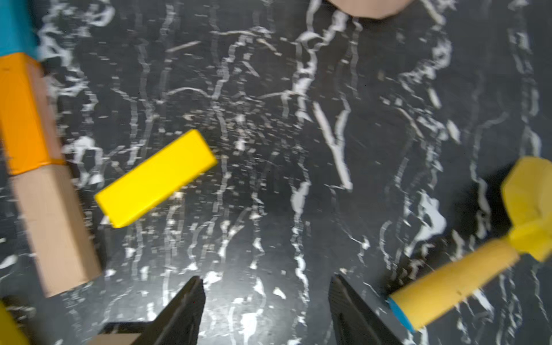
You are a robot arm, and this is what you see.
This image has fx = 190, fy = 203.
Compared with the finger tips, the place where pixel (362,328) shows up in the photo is lower.
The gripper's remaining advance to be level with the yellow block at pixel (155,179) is 0.071 meters.
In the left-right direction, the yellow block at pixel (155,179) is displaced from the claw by 0.090 meters left.
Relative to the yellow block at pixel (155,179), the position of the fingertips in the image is lower.
